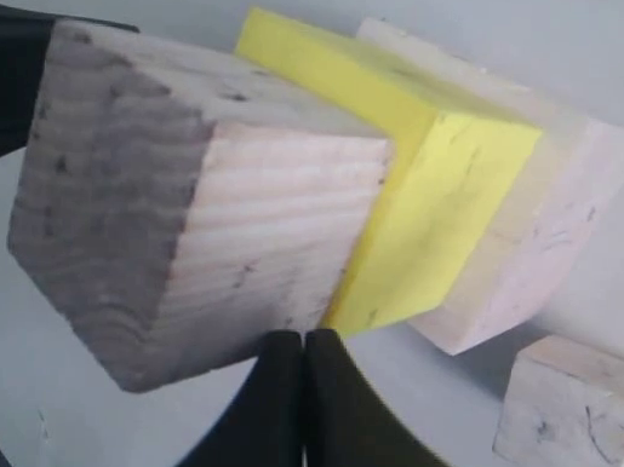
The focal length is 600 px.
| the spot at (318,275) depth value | 12.0 cm |
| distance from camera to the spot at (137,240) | 9.4 cm |
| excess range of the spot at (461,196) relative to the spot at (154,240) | 5.2 cm |
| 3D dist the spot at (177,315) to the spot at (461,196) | 7.7 cm |
